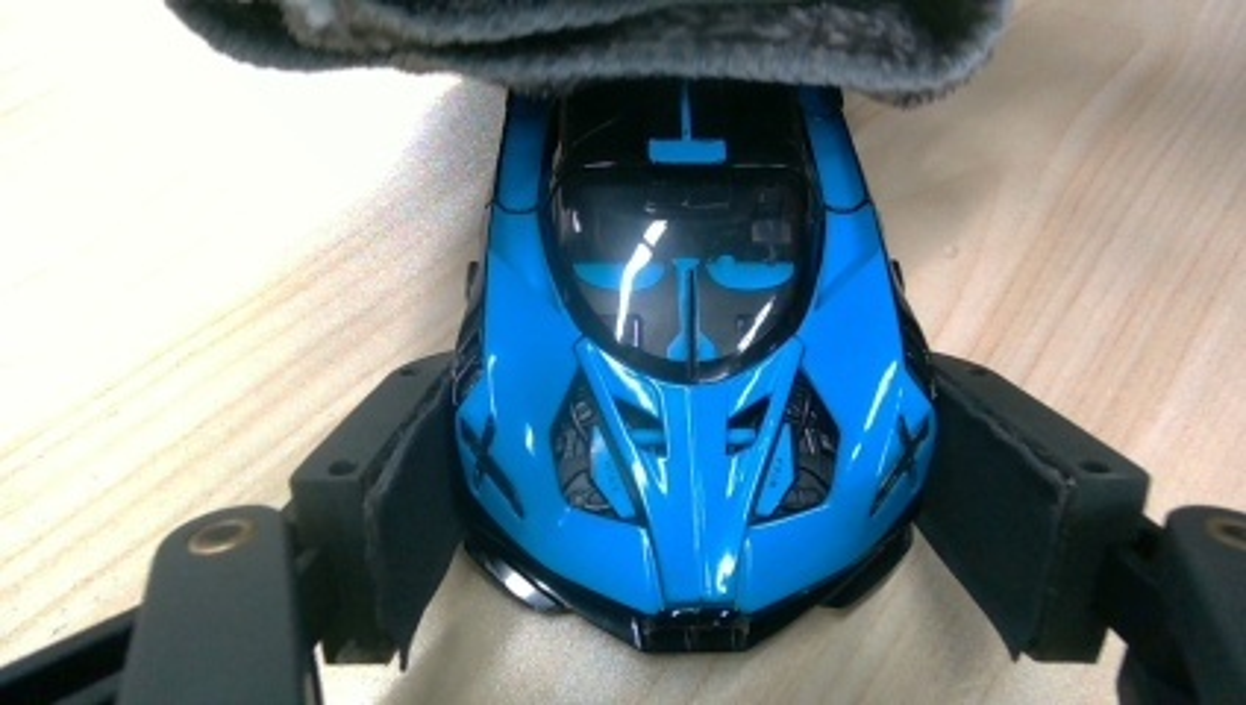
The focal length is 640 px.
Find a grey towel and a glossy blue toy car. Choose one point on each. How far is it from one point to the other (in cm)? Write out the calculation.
Grey towel: pixel (897, 51), depth: about 8.5 cm
Glossy blue toy car: pixel (694, 392), depth: about 8.0 cm
Gap in the image plane: about 5.3 cm
Depth gap = 8.5 - 8.0 = 0.5 cm
Straight-line distance = sqrt(gap in the image plane^2 + depth gap^2) = sqrt(5.3^2 + 0.5^2) = 5.3 cm
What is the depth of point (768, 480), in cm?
7.7
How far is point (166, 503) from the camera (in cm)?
10.4
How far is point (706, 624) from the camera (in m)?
0.074
